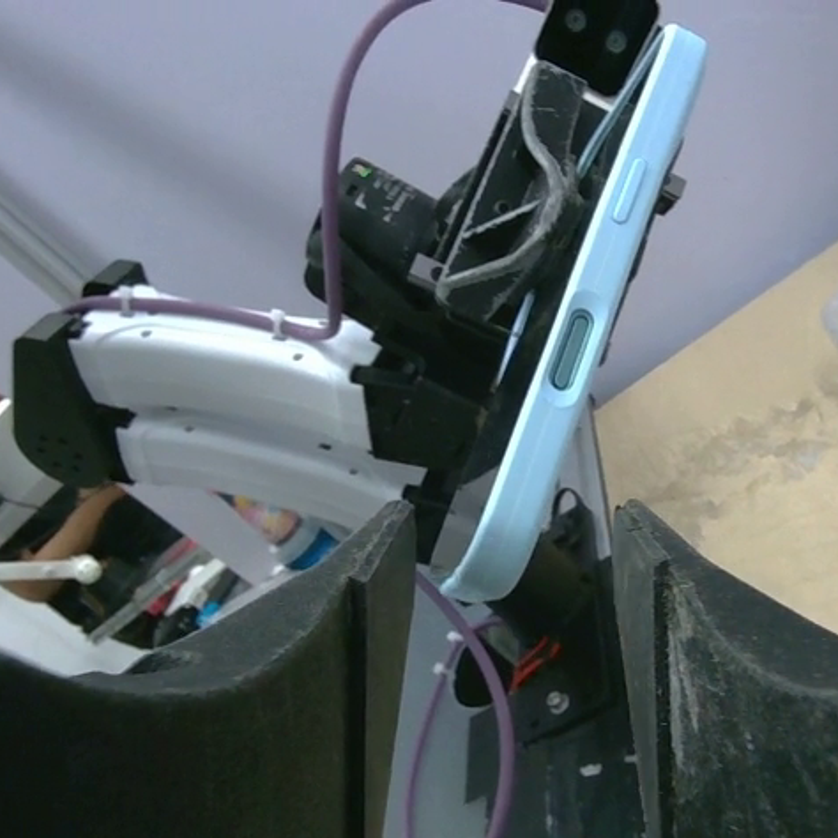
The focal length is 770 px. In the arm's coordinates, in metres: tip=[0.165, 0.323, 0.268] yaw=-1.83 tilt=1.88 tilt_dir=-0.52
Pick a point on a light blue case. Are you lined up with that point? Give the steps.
Light blue case: pixel (515, 513)
Going straight down, the gripper lands at: (513, 515)
Error right in the image ≈ -0.001 m
Error up in the image ≈ 0.003 m
Image right, in the arm's axes = (cos(yaw), sin(yaw)) = (cos(-1.83), sin(-1.83)) = (-0.256, -0.967)
Image up, in the arm's axes = (-sin(yaw), cos(yaw)) = (0.967, -0.256)
Move = error right × image right + error up × image up = -0.001 × (-0.256, -0.967) + 0.003 × (0.967, -0.256) = (0.003, 0.000) m
New position = tip + move = (0.165, 0.323) + (0.003, 0.000) = (0.168, 0.323) m
Distance to move = √(0.003² + 0.000²) = 0.003 m
Lined up (within 0.02 m)? 0.003 < 0.02, so yes
